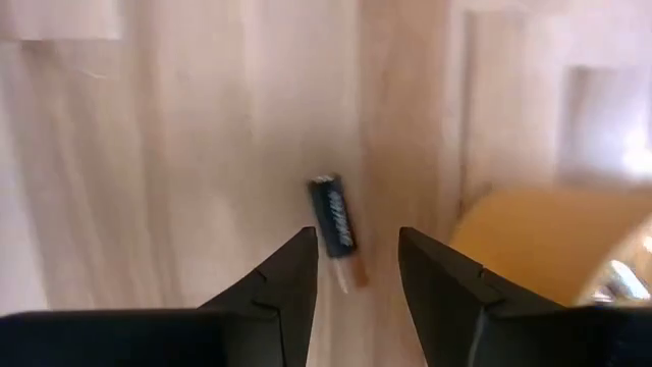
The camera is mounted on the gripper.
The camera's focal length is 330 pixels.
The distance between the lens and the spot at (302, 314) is 7 centimeters.
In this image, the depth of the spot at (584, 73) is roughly 14 centimeters.
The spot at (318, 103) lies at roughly 13 centimeters from the camera.
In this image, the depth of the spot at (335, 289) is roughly 15 centimeters.
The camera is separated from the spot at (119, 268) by 14 centimeters.
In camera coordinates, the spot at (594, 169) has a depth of 15 centimeters.
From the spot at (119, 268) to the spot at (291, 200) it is 8 centimeters.
